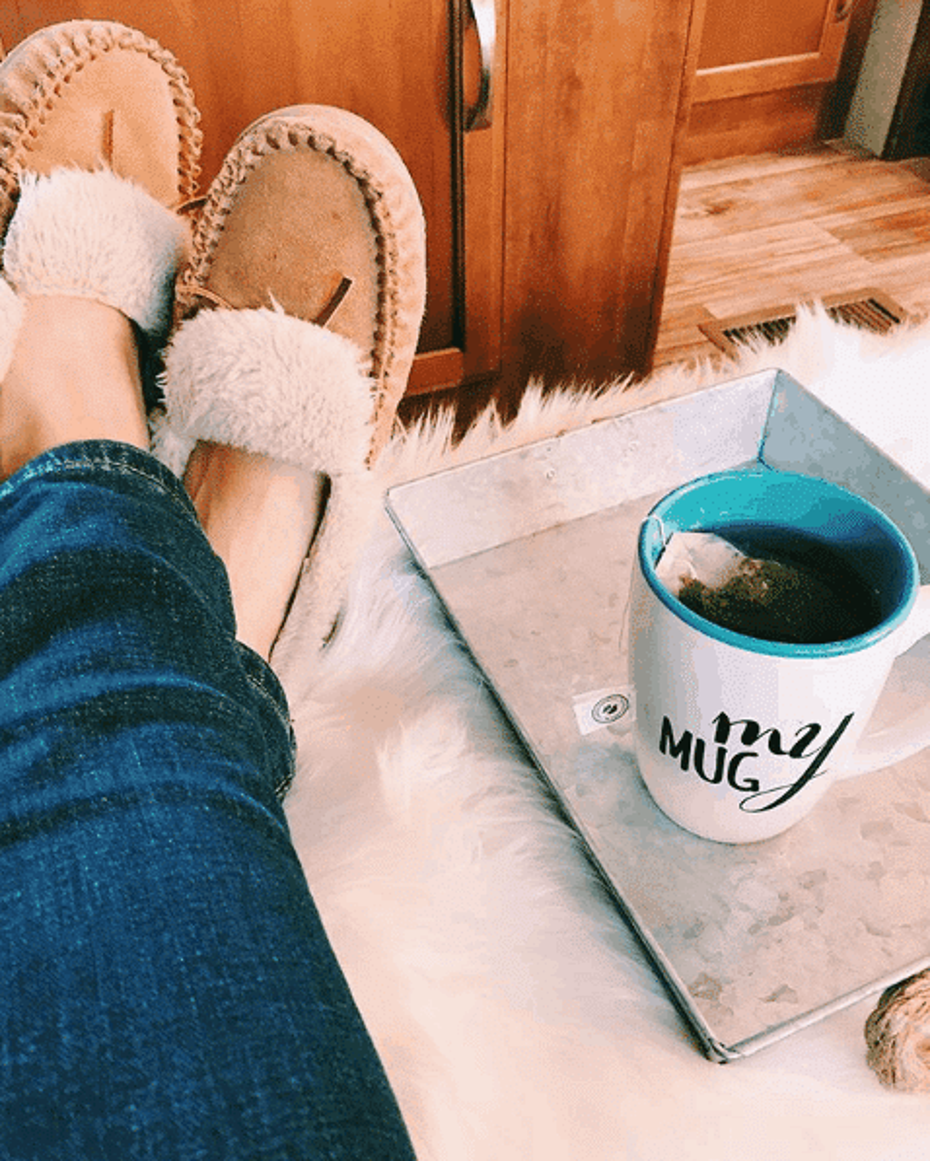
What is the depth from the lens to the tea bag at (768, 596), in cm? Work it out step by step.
Edge pixels: (658, 578), (878, 604)
Physical span parallel to the image plane ≈ 7.9 cm
Span in the image = √((878 - 658)² + (604 - 578)²) = 222 px
Focal length ≈ 990 px
Depth = focal length · physical span / span in the image = 990 · 7.9 / 222 = 35.2 cm
